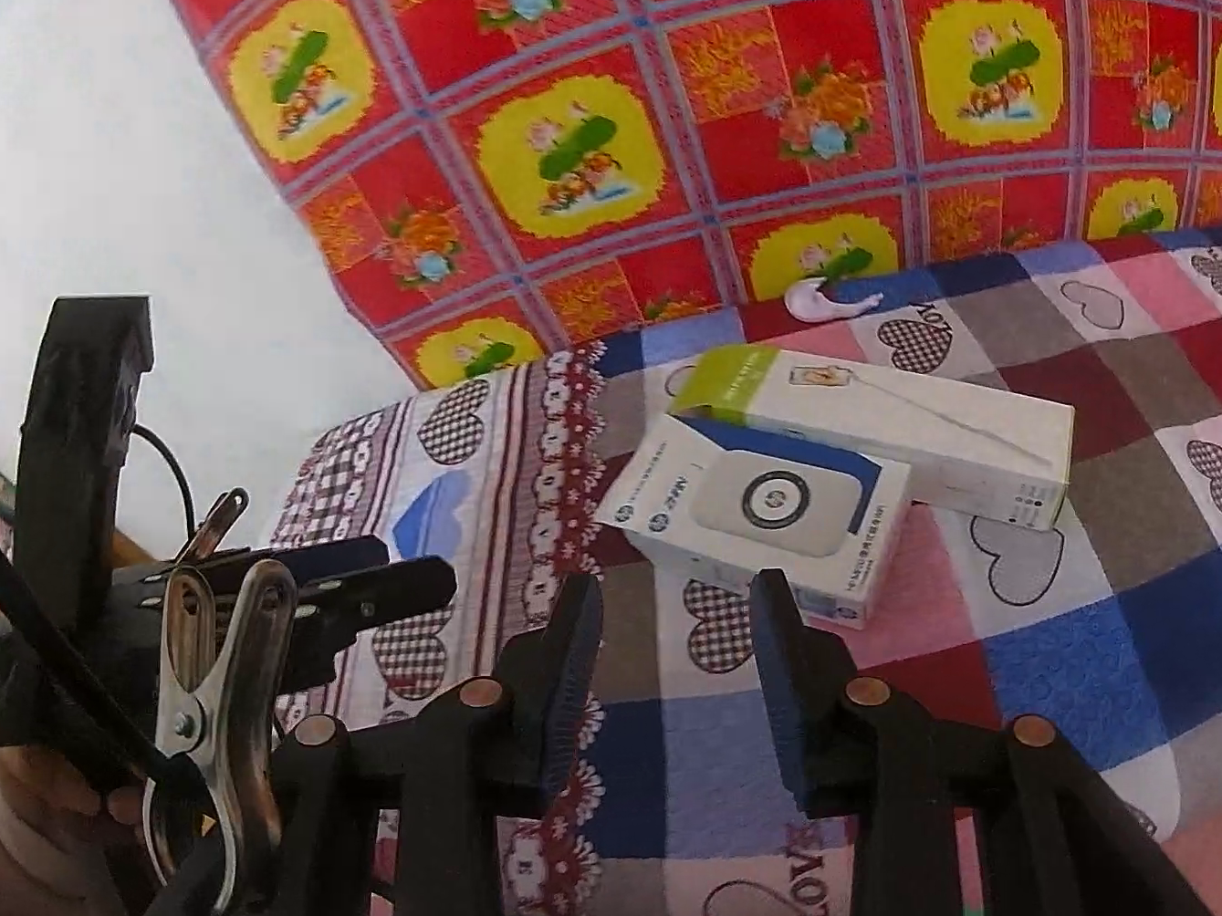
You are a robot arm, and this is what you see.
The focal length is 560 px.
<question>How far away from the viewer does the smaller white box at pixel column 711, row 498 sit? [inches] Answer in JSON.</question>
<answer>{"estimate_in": 10.8}</answer>
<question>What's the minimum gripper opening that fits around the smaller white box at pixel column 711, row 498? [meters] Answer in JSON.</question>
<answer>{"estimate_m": 0.081}</answer>
